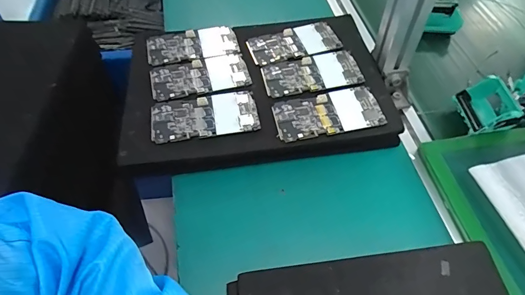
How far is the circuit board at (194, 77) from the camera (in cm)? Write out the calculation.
Edge pixels: (151, 85), (247, 68)
Actual size: about 13.2 cm
Apparent size = sqrt((247 - 151)^2 + (85 - 68)^2) = 97 px
Focal length: about 360 px
Distance from the camera = focal length * actual size / apparent size = 360 * 13.2 / 97 = 49.0 cm
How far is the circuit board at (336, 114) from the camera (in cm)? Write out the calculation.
Edge pixels: (276, 124), (379, 104)
Actual size: about 13.0 cm
Apparent size = sqrt((379 - 276)^2 + (124 - 104)^2) = 105 px
Distance from the camera = focal length * actual size / apparent size = 360 * 13.0 / 105 = 44.6 cm
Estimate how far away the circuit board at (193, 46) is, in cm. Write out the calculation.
Edge pixels: (147, 52), (236, 37)
Actual size: about 13.1 cm
Apparent size = sqrt((236 - 147)^2 + (52 - 37)^2) = 90 px
Distance from the camera = focal length * actual size / apparent size = 360 * 13.1 / 90 = 52.4 cm
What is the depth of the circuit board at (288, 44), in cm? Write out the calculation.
Edge pixels: (250, 53), (335, 34)
Actual size: about 12.9 cm
Apparent size = sqrt((335 - 250)^2 + (53 - 34)^2) = 87 px
Distance from the camera = focal length * actual size / apparent size = 360 * 12.9 / 87 = 53.4 cm
